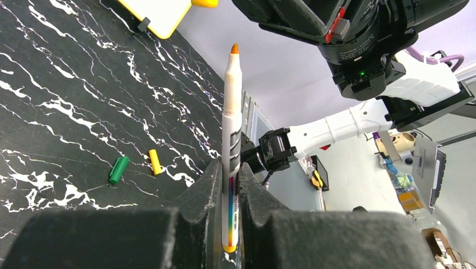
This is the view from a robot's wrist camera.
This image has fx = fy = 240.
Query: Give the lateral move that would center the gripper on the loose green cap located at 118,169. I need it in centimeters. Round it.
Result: left 16
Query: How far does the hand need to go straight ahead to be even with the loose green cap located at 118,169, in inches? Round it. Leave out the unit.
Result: 4
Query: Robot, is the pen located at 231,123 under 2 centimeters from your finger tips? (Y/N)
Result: N.
